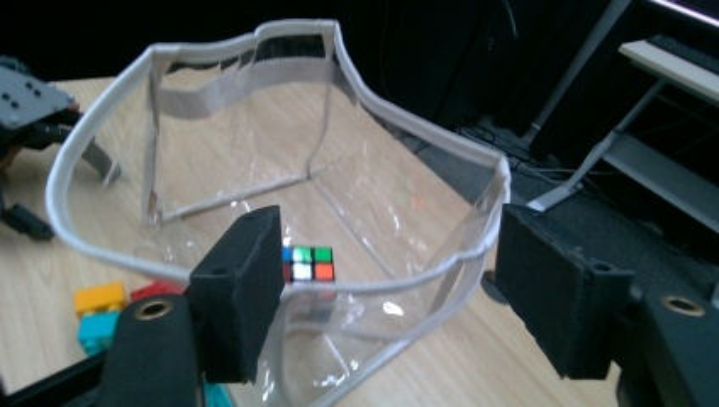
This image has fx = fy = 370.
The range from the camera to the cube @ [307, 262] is 32cm.
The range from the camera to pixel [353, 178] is 51cm.
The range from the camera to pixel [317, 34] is 33cm.
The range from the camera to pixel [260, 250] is 8cm.
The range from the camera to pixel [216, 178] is 44cm.
